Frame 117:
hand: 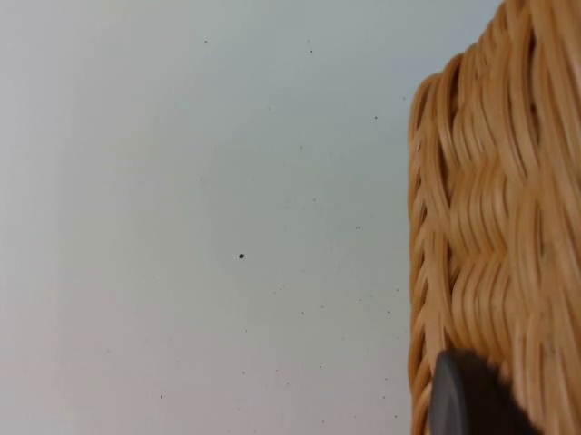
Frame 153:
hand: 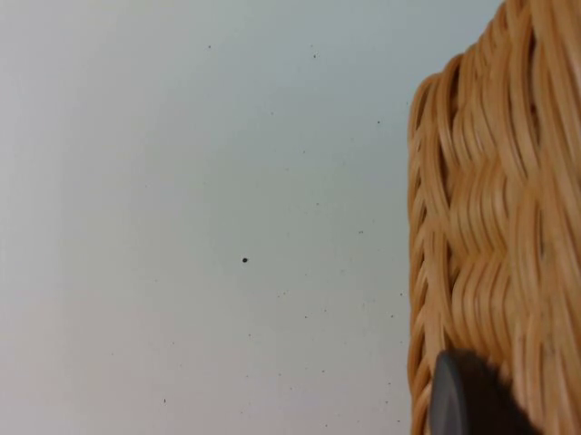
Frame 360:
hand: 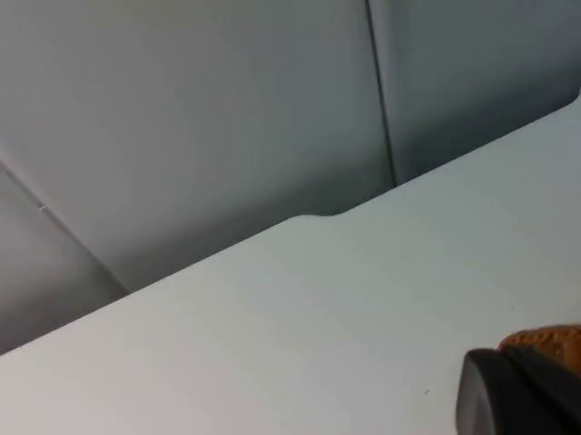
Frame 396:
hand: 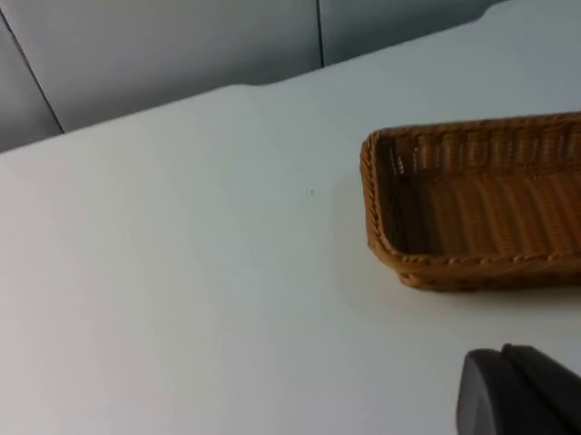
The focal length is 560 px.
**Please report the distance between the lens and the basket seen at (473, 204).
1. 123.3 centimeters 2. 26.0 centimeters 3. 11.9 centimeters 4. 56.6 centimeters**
4. 56.6 centimeters

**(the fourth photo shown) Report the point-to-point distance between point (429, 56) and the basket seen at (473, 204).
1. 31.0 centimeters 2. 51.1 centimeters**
1. 31.0 centimeters

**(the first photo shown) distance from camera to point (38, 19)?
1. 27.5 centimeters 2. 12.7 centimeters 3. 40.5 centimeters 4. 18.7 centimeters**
1. 27.5 centimeters

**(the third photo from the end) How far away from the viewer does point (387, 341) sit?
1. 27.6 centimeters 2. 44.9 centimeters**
1. 27.6 centimeters

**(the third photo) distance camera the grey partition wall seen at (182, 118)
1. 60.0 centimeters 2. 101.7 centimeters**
1. 60.0 centimeters

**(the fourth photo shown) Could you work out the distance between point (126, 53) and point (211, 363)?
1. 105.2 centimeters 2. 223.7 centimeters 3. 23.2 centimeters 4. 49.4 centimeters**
4. 49.4 centimeters

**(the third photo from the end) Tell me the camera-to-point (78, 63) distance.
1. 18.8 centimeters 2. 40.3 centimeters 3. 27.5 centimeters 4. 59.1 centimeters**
3. 27.5 centimeters

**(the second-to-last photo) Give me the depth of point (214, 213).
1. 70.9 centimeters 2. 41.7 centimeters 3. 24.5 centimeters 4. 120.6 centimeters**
1. 70.9 centimeters

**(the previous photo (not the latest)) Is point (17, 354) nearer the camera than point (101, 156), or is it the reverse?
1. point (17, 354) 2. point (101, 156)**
2. point (101, 156)

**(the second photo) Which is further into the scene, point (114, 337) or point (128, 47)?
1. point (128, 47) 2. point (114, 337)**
1. point (128, 47)

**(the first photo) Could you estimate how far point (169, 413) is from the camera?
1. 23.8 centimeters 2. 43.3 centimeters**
1. 23.8 centimeters

